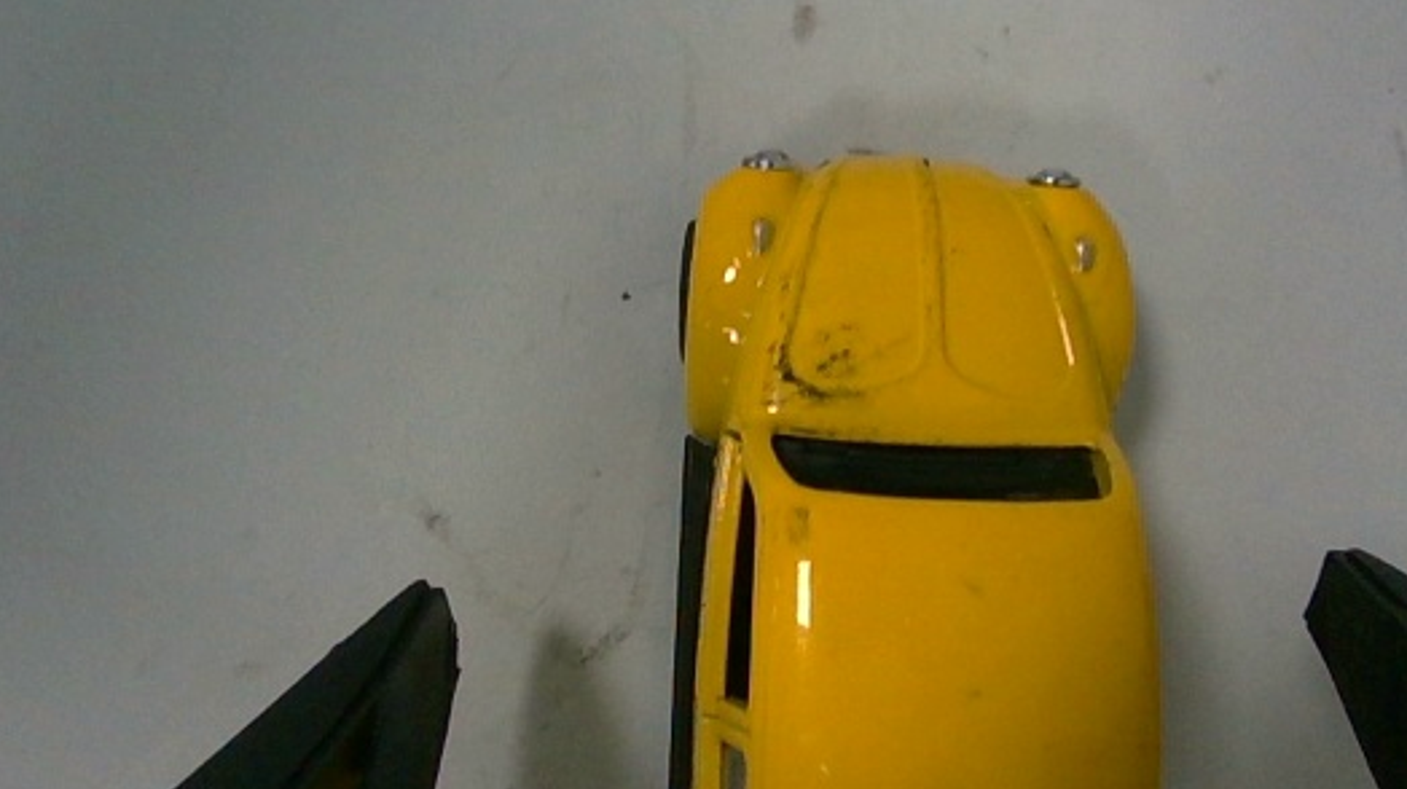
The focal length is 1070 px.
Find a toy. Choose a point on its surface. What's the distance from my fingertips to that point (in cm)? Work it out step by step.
Where the fingertips would meet: at (836, 591), depth ≈ 10.0 cm
Toy: at (925, 581), depth ≈ 9.0 cm
Ahead = object depth - fingertip depth = 9.0 - 10.0 = -1.0 cm
Right of the fingertips ≈ 0.7 cm
Down from the fingertips ≈ -0.3 cm
Distance = √(ahead² + right² + down²) = √((-1.0)² + 0.7² + (-0.3)²) = 1.3 cm
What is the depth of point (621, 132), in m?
0.14
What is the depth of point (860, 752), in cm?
8.4
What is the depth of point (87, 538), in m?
0.12
